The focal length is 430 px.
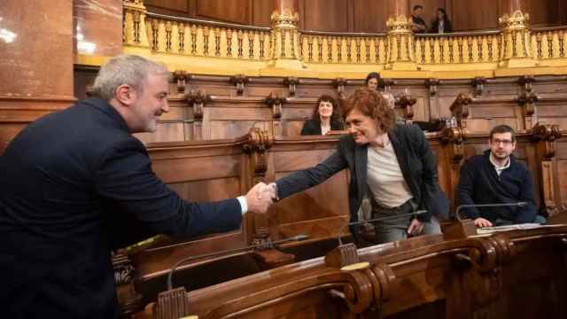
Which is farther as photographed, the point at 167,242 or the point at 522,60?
the point at 522,60

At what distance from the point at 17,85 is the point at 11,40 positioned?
221mm

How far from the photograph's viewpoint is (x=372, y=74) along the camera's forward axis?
3.81m

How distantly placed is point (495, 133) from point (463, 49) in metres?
5.32

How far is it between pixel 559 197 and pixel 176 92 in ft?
12.5

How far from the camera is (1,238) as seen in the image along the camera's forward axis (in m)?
0.97

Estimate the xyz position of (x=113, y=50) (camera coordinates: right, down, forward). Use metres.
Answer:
(-1.27, -0.82, 3.22)

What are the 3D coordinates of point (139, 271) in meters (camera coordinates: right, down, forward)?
(-0.60, 0.46, 1.78)

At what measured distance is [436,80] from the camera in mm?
5824

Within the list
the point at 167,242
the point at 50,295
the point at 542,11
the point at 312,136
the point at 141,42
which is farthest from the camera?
the point at 542,11

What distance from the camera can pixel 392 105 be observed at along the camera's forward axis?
217 centimetres

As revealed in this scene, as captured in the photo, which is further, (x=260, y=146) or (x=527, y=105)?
(x=527, y=105)

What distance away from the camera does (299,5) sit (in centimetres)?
827

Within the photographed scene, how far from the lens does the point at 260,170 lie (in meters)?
2.19

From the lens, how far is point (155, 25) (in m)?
5.65

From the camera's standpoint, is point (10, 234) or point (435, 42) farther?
point (435, 42)

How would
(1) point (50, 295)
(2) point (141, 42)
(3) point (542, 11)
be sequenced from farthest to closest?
1. (3) point (542, 11)
2. (2) point (141, 42)
3. (1) point (50, 295)

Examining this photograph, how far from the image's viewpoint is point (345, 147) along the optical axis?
1.85 metres

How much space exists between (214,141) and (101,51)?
60.6 inches

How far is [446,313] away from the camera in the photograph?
128cm

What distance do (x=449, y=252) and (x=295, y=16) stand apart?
5.84 metres

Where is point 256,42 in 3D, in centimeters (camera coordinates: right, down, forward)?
(-40, -175, 641)

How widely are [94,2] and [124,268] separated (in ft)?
7.96
